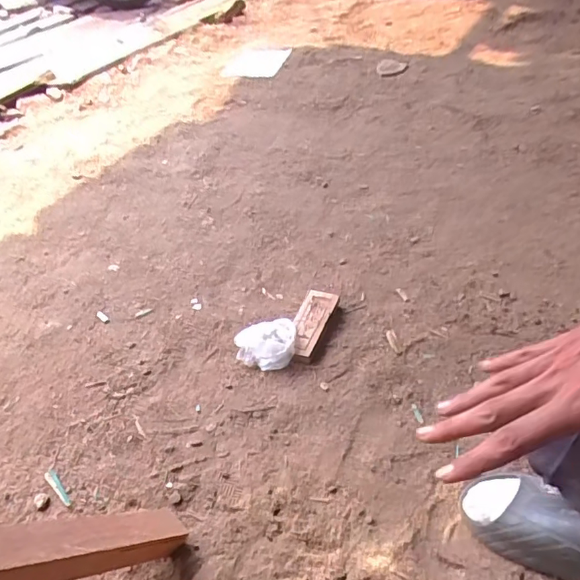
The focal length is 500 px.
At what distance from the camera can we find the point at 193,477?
0.747 metres

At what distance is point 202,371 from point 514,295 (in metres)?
0.599

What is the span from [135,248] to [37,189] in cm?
36.0

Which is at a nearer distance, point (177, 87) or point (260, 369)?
point (260, 369)

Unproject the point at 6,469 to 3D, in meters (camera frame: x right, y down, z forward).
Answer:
(-0.459, 0.291, 0.764)

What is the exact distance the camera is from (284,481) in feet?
2.412

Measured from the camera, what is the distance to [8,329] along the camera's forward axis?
972 millimetres

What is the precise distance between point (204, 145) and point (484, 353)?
0.946 m

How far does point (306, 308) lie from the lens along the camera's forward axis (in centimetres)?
95.6

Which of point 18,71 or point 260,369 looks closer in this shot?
point 260,369

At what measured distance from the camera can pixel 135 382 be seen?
2.880ft

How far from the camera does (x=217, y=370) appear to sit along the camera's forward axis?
2.936 ft

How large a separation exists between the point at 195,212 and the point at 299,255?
11.59 inches

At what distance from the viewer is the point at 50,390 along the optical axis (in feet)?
2.870

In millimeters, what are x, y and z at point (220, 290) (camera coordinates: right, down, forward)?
(-146, 5, 1040)

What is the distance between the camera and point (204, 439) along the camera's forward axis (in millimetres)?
792

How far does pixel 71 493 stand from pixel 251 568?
305 millimetres

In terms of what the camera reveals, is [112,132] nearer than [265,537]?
No

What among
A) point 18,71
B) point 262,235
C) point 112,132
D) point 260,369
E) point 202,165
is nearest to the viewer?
point 260,369

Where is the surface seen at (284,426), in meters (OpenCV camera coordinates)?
(-0.010, 0.226, 0.806)

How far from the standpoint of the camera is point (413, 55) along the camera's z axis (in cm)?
161.9

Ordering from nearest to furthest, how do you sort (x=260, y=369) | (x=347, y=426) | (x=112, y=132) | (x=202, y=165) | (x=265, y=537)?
(x=265, y=537) → (x=347, y=426) → (x=260, y=369) → (x=202, y=165) → (x=112, y=132)

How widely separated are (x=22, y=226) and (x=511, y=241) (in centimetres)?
109.7
